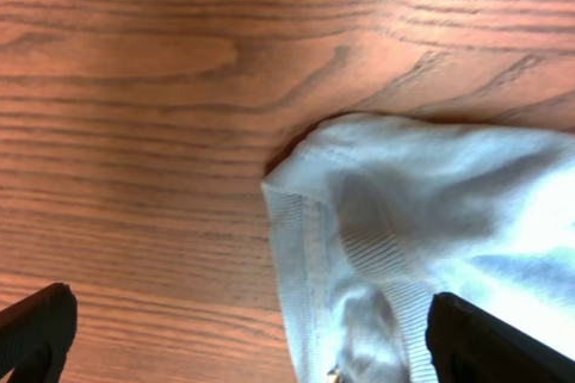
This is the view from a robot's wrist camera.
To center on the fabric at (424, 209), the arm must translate right.
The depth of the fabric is 148 millimetres.
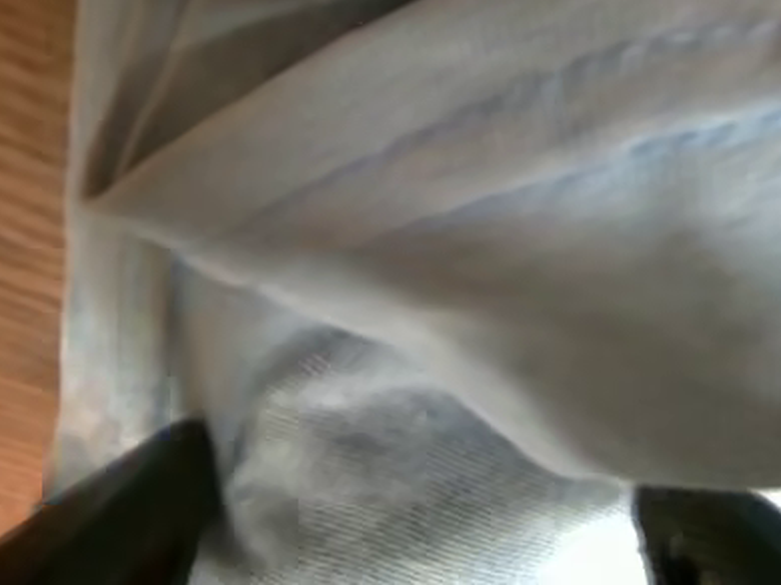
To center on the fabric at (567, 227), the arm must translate right.
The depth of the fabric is 76 millimetres.
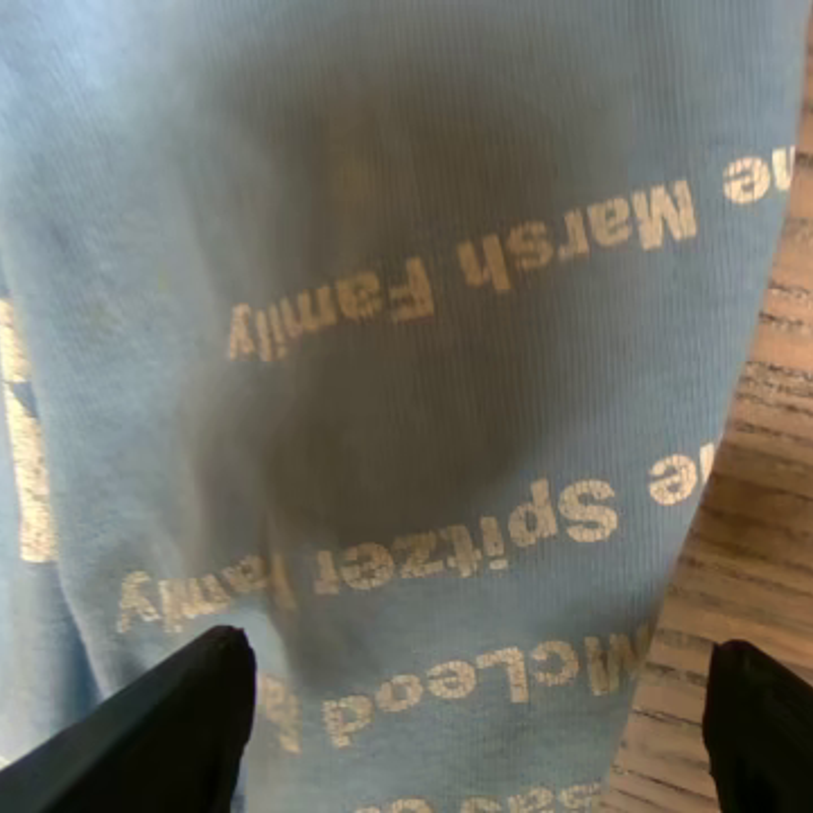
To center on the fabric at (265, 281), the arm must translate left.
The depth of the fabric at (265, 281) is 99 millimetres.
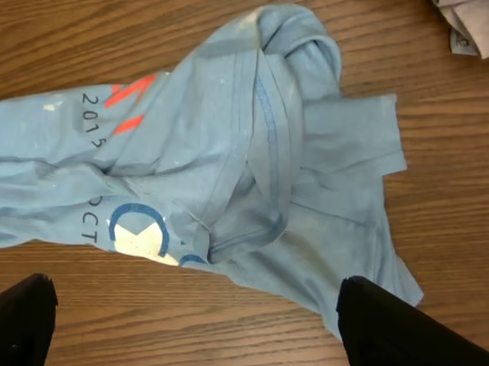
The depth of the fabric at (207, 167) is 297 millimetres.
